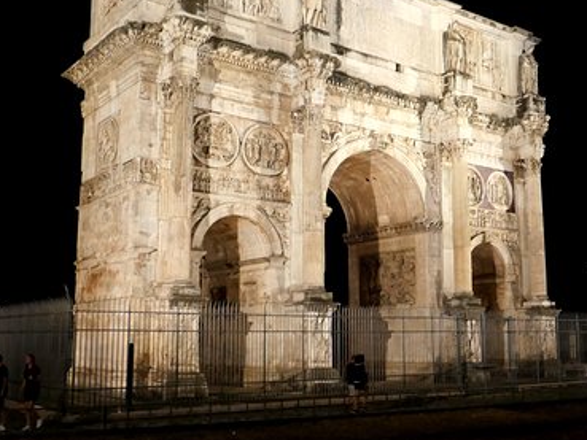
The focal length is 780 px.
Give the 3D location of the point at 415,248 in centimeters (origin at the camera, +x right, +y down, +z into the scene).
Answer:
(403, 94, 2560)

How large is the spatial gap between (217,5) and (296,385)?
10.7m

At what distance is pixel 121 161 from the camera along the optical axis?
2109 centimetres

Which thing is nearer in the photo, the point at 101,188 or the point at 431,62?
the point at 101,188

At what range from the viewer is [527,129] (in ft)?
91.6

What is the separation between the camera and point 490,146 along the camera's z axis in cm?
2785

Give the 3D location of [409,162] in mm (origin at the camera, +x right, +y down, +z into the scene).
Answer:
(3772, -1858, 25299)

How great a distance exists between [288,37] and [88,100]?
6208mm

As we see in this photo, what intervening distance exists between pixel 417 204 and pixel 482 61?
657 cm

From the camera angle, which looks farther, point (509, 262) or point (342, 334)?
point (509, 262)

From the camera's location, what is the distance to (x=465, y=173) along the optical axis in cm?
2578

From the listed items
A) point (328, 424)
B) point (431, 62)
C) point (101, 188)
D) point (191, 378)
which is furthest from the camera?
point (431, 62)

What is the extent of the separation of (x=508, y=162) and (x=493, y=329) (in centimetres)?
612

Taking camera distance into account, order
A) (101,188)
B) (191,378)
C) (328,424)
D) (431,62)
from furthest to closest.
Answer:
(431,62)
(101,188)
(191,378)
(328,424)

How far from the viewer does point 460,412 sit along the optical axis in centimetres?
1766

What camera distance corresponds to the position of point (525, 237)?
2787cm

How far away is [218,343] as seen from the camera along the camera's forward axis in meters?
20.0

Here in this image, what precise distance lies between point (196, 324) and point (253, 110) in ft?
22.3

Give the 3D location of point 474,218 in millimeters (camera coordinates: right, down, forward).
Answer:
(6300, -56, 26924)

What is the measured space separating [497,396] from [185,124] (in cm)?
1053

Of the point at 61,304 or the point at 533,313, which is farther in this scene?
the point at 533,313

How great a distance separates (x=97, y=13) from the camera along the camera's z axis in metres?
23.8

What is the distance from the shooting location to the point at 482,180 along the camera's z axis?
27.5 metres
